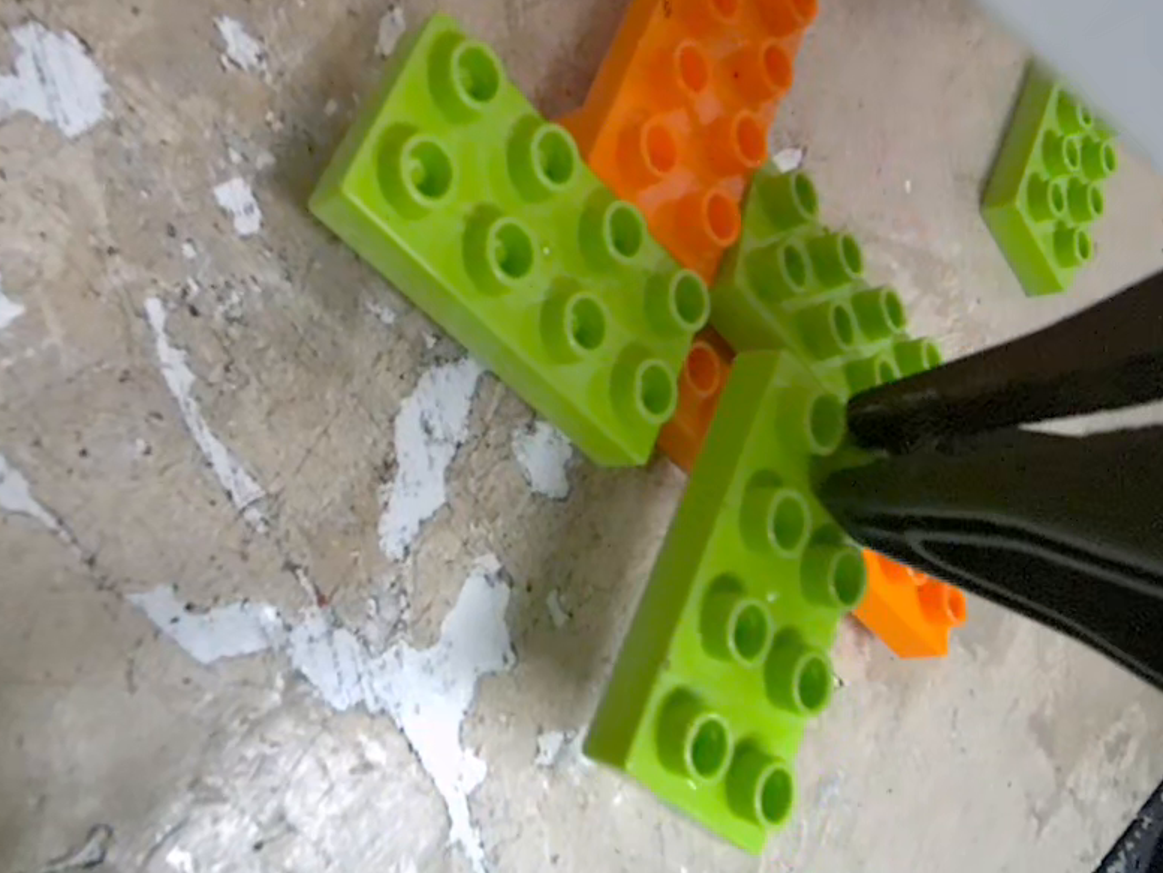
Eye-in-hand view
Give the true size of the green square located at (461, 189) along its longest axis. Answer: About 5.8 cm.
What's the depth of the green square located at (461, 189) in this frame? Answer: About 13.8 cm.
